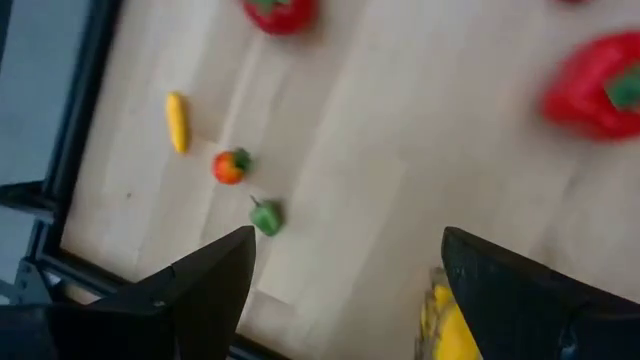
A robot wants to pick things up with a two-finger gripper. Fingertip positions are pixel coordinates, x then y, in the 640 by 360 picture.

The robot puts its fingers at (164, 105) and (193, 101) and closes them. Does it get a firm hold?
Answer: Yes

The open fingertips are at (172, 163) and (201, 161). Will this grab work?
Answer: No

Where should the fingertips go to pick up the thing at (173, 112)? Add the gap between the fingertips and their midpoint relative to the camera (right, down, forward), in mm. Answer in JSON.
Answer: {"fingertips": [[166, 125], [197, 121]], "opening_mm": 36, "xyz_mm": [-148, -63, 339]}

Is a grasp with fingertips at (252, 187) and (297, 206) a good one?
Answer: No

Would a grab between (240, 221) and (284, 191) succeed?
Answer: Yes

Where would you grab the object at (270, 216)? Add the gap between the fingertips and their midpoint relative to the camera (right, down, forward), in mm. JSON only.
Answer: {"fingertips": [[256, 230], [282, 200]], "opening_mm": 44, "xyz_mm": [-56, 33, 335]}

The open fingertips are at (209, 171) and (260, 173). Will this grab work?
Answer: Yes

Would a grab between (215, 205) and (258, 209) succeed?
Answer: No

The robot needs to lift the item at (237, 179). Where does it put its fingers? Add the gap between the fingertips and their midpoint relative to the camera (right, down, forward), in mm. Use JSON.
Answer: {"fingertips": [[213, 178], [256, 159]], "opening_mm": 51, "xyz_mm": [-91, -15, 333]}

